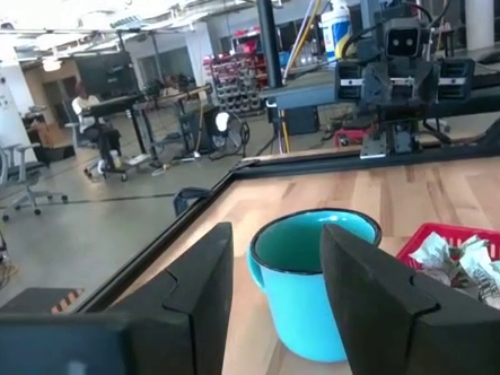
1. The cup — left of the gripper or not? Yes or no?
no
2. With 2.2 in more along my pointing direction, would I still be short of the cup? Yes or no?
yes
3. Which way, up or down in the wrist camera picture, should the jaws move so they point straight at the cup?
down
